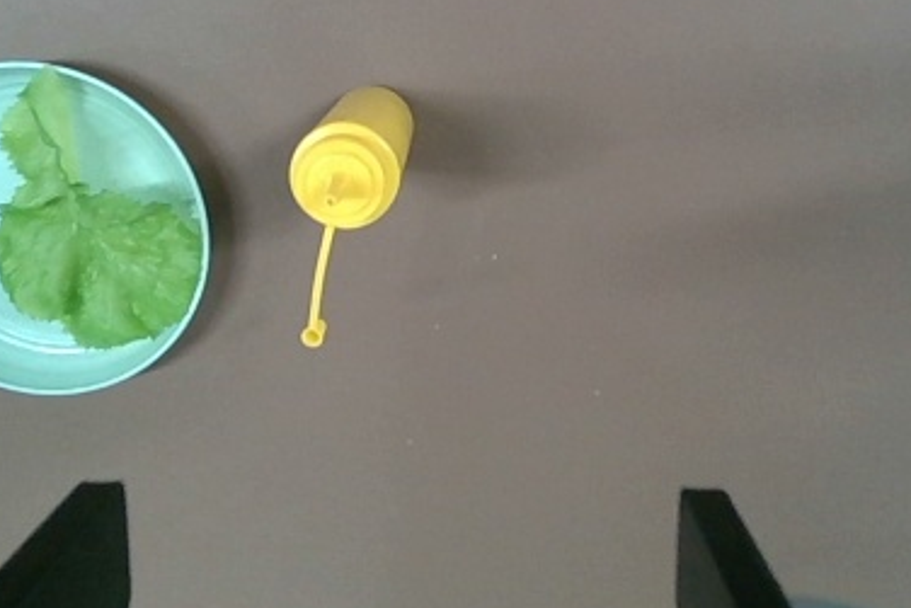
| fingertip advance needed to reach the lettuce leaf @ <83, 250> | 38.3 cm |
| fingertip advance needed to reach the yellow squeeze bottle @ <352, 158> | 24.1 cm |
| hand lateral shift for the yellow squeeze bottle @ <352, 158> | 3.8 cm to the left |
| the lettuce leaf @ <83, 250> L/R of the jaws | Left |
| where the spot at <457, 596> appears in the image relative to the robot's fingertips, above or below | Below |
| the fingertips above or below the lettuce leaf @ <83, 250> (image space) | Below |
